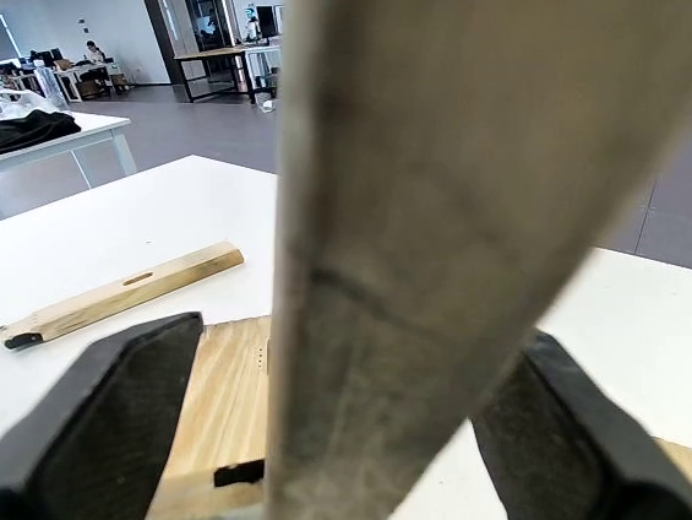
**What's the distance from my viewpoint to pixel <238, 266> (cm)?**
I'd estimate 41.6 centimetres.

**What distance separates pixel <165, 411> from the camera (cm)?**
I'd say 7.6 centimetres.

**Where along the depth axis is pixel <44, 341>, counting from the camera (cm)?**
Its depth is about 35.4 centimetres.

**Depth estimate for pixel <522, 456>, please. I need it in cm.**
Around 6.9 centimetres.

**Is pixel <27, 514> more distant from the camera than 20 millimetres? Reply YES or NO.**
YES

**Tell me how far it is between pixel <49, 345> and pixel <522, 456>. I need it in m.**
About 0.431 metres, straight-line.

